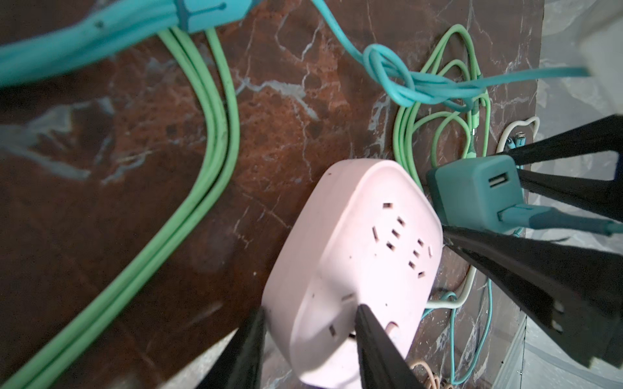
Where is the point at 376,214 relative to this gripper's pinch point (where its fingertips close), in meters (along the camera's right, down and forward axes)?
(0.031, -0.042, 0.002)

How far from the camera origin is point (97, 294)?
0.068 m

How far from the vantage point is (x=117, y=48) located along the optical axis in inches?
2.37

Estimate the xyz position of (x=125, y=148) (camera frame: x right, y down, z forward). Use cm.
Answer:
(-5.8, -1.3, 6.8)

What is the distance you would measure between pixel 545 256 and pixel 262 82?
5.42 inches

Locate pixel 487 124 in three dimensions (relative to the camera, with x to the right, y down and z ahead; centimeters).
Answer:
(19.2, -6.9, 23.4)

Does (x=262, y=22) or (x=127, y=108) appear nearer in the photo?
(x=127, y=108)

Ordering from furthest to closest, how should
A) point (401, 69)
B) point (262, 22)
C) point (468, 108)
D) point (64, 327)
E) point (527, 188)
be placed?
point (468, 108), point (527, 188), point (401, 69), point (262, 22), point (64, 327)

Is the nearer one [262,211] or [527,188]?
[262,211]

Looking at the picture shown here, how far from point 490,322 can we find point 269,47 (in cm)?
46.2

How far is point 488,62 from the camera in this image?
224 millimetres

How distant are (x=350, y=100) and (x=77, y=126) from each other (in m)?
0.110

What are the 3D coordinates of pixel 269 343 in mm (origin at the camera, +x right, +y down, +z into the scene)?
(-19, 69, 107)

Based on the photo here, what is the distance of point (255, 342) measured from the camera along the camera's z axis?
0.079m

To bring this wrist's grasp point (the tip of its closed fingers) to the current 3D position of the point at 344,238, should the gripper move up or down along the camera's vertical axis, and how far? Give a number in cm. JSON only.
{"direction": "up", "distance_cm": 3.4}

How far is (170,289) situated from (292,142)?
7.3 centimetres

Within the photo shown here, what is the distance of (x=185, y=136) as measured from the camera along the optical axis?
0.077 metres

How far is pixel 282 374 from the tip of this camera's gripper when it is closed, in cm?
4.5

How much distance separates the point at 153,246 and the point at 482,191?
0.508 ft

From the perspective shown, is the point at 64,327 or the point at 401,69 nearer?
the point at 64,327

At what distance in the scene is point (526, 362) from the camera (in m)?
0.535

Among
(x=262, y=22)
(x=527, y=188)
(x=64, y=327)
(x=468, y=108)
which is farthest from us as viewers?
(x=468, y=108)

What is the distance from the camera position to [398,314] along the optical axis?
11.6cm

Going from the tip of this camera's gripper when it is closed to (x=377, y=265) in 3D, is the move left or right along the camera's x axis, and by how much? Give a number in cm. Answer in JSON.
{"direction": "right", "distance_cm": 3.2}

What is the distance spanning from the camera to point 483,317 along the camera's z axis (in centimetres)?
31.8

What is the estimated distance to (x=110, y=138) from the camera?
66mm
